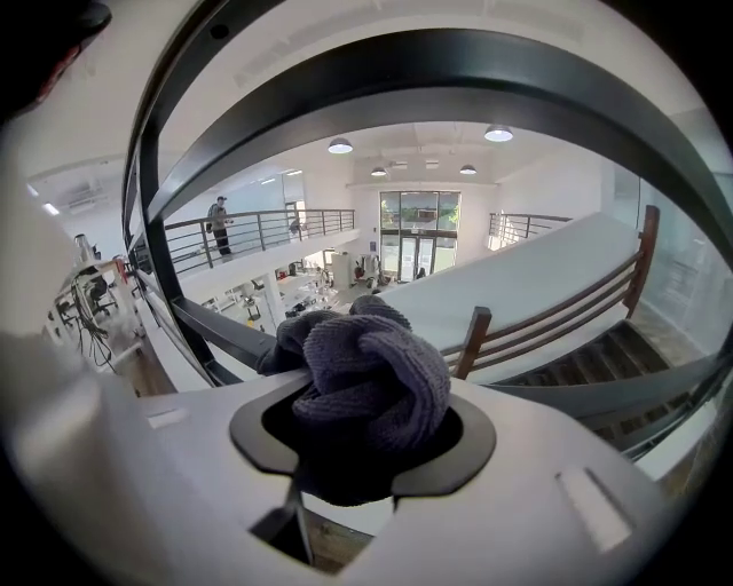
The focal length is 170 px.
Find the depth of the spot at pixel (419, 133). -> 10.5 feet
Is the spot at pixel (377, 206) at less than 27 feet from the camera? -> yes
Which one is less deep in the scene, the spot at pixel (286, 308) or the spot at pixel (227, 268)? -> the spot at pixel (227, 268)
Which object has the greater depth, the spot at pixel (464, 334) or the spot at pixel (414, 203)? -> the spot at pixel (414, 203)
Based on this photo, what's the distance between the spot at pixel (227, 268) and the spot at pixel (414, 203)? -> 18.1 feet
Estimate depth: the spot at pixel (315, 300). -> 14.8 feet
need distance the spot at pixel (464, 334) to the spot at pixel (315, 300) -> 12.8 feet
